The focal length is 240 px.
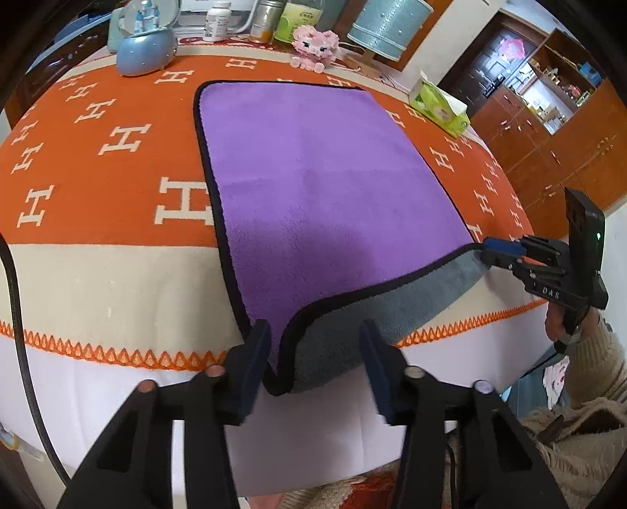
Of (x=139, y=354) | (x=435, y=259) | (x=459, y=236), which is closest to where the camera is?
(x=139, y=354)

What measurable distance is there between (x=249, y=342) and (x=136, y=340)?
0.083 meters

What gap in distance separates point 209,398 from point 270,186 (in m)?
0.160

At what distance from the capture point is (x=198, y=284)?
141 mm

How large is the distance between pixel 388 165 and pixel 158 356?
283 millimetres

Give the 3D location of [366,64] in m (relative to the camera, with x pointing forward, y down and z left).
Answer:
(0.411, -0.476, -0.130)

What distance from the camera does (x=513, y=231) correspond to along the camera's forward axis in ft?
1.174

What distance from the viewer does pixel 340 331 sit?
135 millimetres

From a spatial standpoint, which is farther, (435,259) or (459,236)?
(459,236)

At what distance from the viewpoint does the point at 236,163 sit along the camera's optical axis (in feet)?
0.597

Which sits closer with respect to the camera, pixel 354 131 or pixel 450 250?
pixel 450 250

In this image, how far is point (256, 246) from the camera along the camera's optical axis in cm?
15.9

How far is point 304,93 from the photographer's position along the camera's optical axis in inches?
10.36

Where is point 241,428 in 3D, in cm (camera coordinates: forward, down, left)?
(11.5, 9.8, 4.2)

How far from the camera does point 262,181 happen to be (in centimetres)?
18.2

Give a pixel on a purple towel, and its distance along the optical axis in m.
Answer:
[321, 168], 0.211 m

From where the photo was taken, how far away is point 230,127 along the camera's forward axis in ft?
0.644

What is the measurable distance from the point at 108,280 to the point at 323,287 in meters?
0.150
